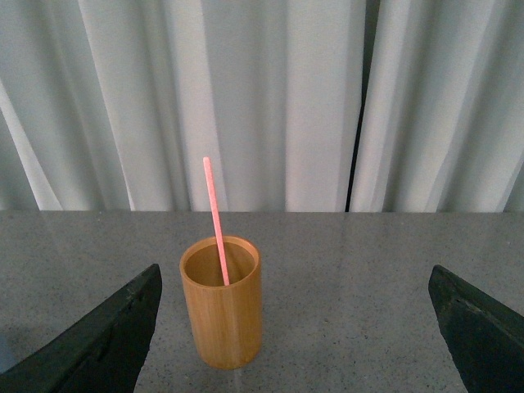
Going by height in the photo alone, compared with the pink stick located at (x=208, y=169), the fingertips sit lower.
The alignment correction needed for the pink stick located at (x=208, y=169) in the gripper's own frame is 6.7 cm left and 7.7 cm down.
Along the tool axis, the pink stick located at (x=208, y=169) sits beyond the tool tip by 24.3 cm.
